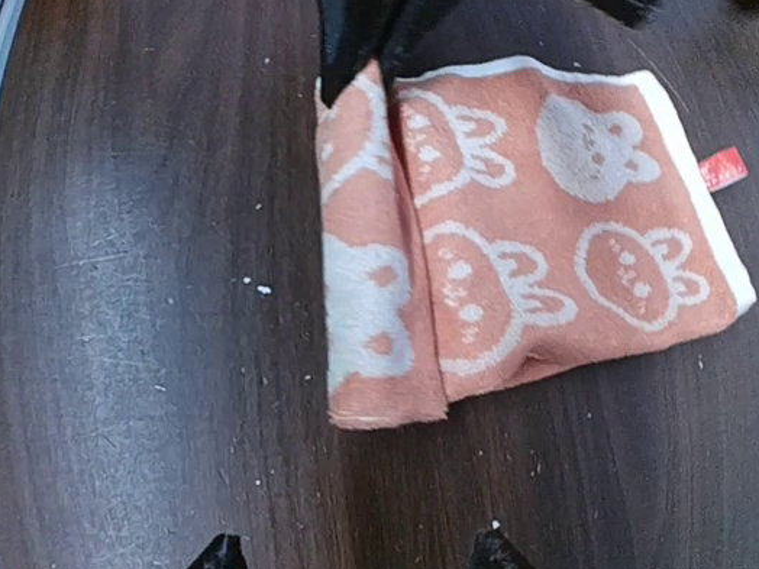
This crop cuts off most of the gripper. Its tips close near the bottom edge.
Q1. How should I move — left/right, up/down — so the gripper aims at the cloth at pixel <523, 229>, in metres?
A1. 0.061 to the right, then 0.040 up

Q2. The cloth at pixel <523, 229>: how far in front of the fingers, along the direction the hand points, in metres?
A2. 0.106

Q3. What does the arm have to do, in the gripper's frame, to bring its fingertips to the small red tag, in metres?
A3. 0.198 to the right, then 0.067 up, then 0.155 forward

